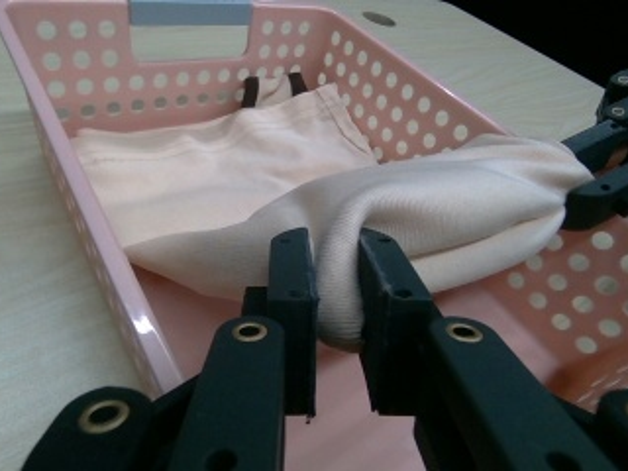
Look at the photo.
**Is the spot at pixel (340, 146) more in the foreground than the cloth @ (424, 201)? Write 1 for yes and 0 for no.**
0

**What's the spatial distance between the basket @ (73, 167) and the cloth @ (424, 201)? Reply in plain English.**
The segment joining the basket @ (73, 167) and the cloth @ (424, 201) has a length of 107 mm.

**So which is further, the basket @ (73, 167) or the spot at pixel (593, 240)? Reply in plain English.**
Of the basket @ (73, 167) and the spot at pixel (593, 240), the one with the larger depth is the spot at pixel (593, 240).

**please estimate depth for the spot at pixel (61, 397)
Reply in plain English.**
Along the camera's viewing axis, the spot at pixel (61, 397) is 160 mm out.

